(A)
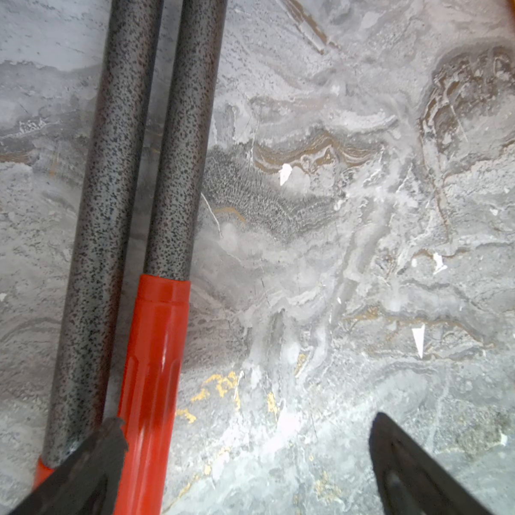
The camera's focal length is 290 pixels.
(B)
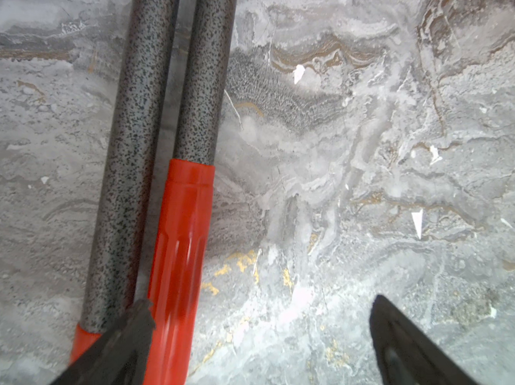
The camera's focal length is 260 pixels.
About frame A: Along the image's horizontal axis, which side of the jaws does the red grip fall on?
Left
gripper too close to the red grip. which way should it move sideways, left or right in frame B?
Right
